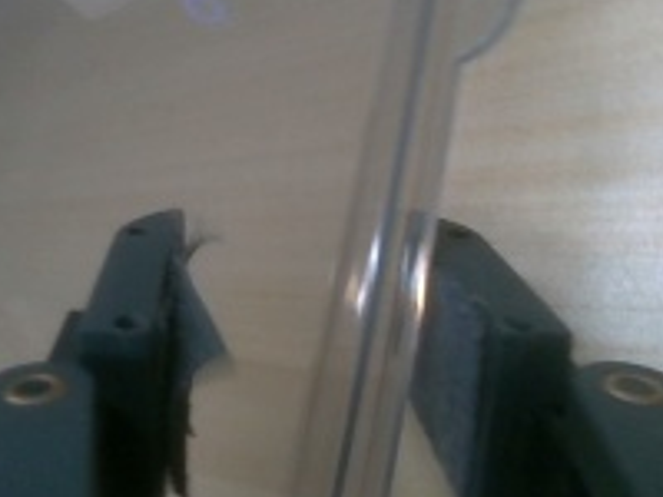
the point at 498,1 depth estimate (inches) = 4.6
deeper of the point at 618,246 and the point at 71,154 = point at 71,154
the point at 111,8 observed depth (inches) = 8.6
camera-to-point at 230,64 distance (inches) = 6.8
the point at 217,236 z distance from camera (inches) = 6.1
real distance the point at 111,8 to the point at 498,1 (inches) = 5.7
